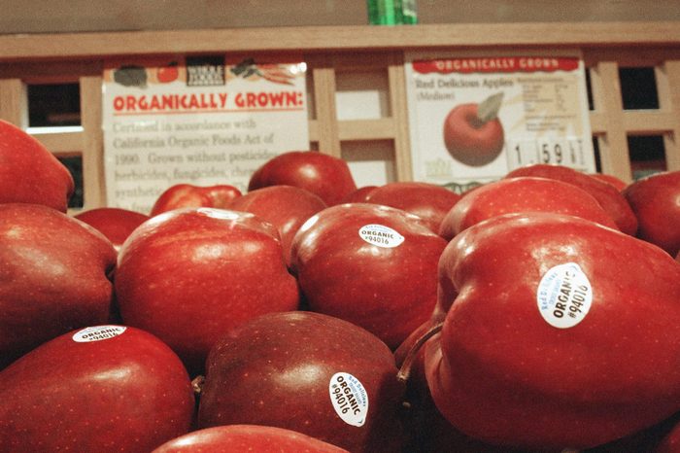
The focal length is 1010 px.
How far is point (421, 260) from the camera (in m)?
0.43
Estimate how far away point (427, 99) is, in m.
0.80
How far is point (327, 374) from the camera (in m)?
0.38
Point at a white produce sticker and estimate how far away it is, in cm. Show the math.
Pixel: (564, 296)
Edges: (561, 328), (568, 262)
Size in the image = √((568 − 561)² + (328 − 262)²) = 66 px
True size ≈ 2.2 cm
Depth = focal length × true size ÷ size in the image = 1010 × 2.2 ÷ 66 = 33.7 cm
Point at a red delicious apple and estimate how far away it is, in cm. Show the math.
Pixel: (201, 278)
Edges: (116, 294), (283, 261)
Size in the image = √((283 − 116)² + (294 − 261)²) = 170 px
True size ≈ 7.0 cm
Depth = focal length × true size ÷ size in the image = 1010 × 7.0 ÷ 170 = 41.6 cm
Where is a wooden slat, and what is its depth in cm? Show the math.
Pixel: (92, 142)
Edges: (90, 76), (93, 207)
Size in the image = √((93 − 90)² + (207 − 76)²) = 131 px
True size ≈ 9.9 cm
Depth = focal length × true size ÷ size in the image = 1010 × 9.9 ÷ 131 = 76.3 cm
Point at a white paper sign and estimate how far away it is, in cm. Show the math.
Pixel: (196, 124)
Edges: (105, 146), (305, 97)
Size in the image = √((305 − 105)² + (146 − 97)²) = 206 px
True size ≈ 15.9 cm
Depth = focal length × true size ÷ size in the image = 1010 × 15.9 ÷ 206 = 78.0 cm
